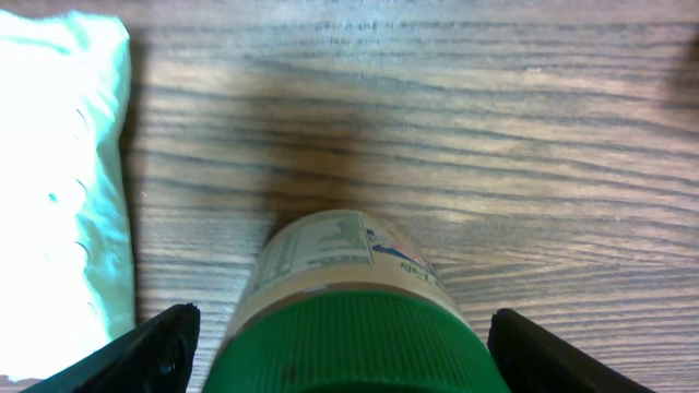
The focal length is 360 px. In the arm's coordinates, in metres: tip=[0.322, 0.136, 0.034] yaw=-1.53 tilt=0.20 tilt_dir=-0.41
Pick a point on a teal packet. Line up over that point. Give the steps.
Teal packet: at (55, 174)
Spot straight below the gripper: (337, 259)
Gap right in the picture ≈ -0.079 m
Gap up in the picture ≈ 0.038 m
Picture right, in the arm's axes = (cos(yaw), sin(yaw)) = (cos(-1.53), sin(-1.53)) = (0.041, -0.999)
Picture up, in the arm's axes = (-sin(yaw), cos(yaw)) = (0.999, 0.041)
Move = gap right * picture right + gap up * picture up = -0.079 * (0.041, -0.999) + 0.038 * (0.999, 0.041) = (0.035, 0.080) m
Target = tip + move = (0.322, 0.136) + (0.035, 0.080) = (0.357, 0.216) m
Distance to move = sqrt(0.035^2 + 0.080^2) = 0.087 m
Lined up to begin with (within 0.02 m)? 0.087 >= 0.02, so no
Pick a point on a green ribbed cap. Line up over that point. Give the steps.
Green ribbed cap: at (350, 349)
Spot straight below the gripper: (337, 259)
Gap right in the picture ≈ -0.001 m
Gap up in the picture ≈ 0.017 m (measured in the arm's xy plane; from this camera angle, the point appears below the landing spot)
Picture right, in the arm's axes = (cos(yaw), sin(yaw)) = (cos(-1.53), sin(-1.53)) = (0.041, -0.999)
Picture up, in the arm's axes = (-sin(yaw), cos(yaw)) = (0.999, 0.041)
Move = gap right * picture right + gap up * picture up = -0.001 * (0.041, -0.999) + 0.017 * (0.999, 0.041) = (0.017, 0.002) m
Target = tip + move = (0.322, 0.136) + (0.017, 0.002) = (0.339, 0.138) m
Distance to move = sqrt(0.017^2 + 0.002^2) = 0.017 m
Lined up to begin with (within 0.02 m)? 0.017 < 0.02, so yes
